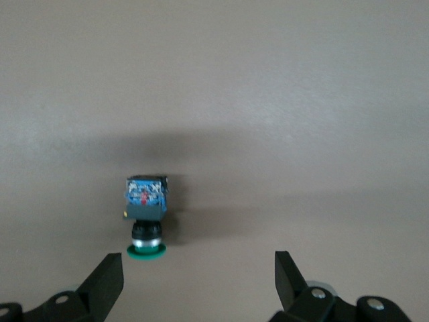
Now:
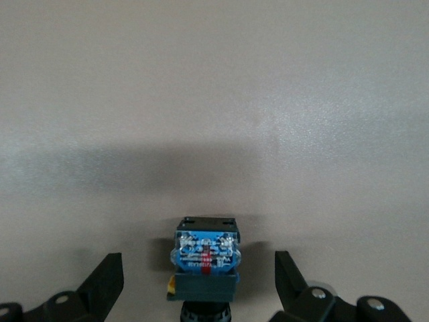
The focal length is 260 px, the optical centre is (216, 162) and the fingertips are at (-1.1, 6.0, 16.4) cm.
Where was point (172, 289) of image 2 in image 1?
[125, 214]
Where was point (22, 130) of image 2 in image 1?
[37, 120]
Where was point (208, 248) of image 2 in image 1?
[144, 190]
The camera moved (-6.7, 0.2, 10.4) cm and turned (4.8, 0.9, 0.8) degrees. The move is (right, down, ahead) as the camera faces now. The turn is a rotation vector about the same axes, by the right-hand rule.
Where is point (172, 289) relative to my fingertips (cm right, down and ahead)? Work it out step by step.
Match in image 1: (125, 214)
Lens distortion: small
Without the rotation = (125, 214) rotated by (-4.8, -0.9, -0.8) degrees = (119, 239)
Shift in x = 119 - 172 = -53 px
Pixels from centre = 119 - 216 = -97 px
Depth = (focal length × move right - pixels from centre × move ahead) / shift = (260 × (-6.7) - (-97) × 10.4) / (-53) = (-1742 - (-1008.8)) / (-53) = -733.2 / (-53) = 13.8 cm
Right of the camera = (x - centre x) × depth / focal length = (172 - 216) × 13.8 / 260 = -2.3 cm
Down from the camera = (y - centre y) × depth / focal length = (289 - 162) × 13.8 / 260 = 6.7 cm
Offset = (right, down, depth) - fingertips = (-2.3, 6.7, 13.8) - (-1.1, 6.0, 16.4) = (-1.2, 0.7, -2.6) cm
If I closed now, would that point be between the fingertips? maybe
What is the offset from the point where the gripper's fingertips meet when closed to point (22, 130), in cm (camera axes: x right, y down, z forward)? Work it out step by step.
Match in image 1: (37, 120)
Lens distortion: small
Without the rotation = (37, 120) rotated by (-4.8, -0.9, -0.8) degrees = (32, 144)
Shift in y = 144 - 130 = 14 px
Pixels from centre = 144 - 162 = -18 px
Depth = (focal length × move down - pixels from centre × move ahead) / shift = (260 × 0.2 - (-18) × 10.4) / 14 = (52 - (-187.2)) / 14 = 239.2 / 14 = 17.1 cm
Right of the camera = (x - centre x) × depth / focal length = (22 - 216) × 17.1 / 260 = -12.8 cm
Down from the camera = (y - centre y) × depth / focal length = (130 - 162) × 17.1 / 260 = -2.1 cm
Offset = (right, down, depth) - fingertips = (-12.8, -2.1, 17.1) - (-1.1, 6.0, 16.4) = (-11.7, -8.1, 0.7) cm
If I closed now, would that point be between the fingertips? no
